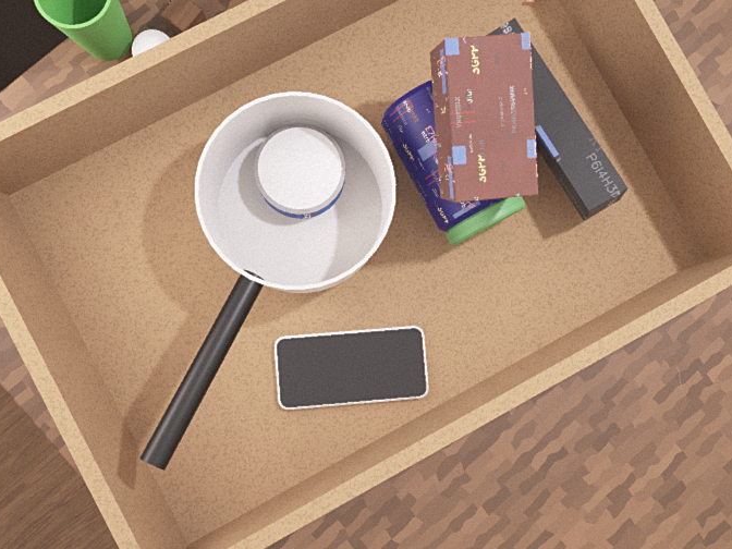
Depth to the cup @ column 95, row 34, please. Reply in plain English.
The camera is 0.654 m from the cup @ column 95, row 34.
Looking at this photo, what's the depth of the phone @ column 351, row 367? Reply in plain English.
I'd say 0.705 m.
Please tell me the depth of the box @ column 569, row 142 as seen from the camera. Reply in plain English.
Maybe 0.672 m.
